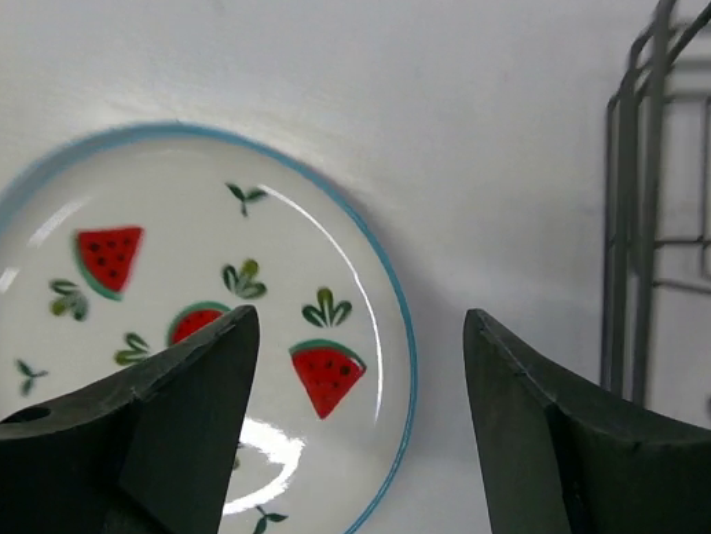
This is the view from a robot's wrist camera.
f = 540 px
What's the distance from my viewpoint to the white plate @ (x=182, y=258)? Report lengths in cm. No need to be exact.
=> 24 cm
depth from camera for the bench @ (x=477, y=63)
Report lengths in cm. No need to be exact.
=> 24 cm
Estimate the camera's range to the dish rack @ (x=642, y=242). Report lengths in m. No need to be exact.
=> 0.24 m
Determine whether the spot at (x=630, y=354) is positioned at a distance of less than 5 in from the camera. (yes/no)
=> no
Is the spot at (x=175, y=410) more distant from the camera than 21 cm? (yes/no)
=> no
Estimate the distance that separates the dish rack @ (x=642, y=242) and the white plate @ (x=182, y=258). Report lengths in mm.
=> 211 mm
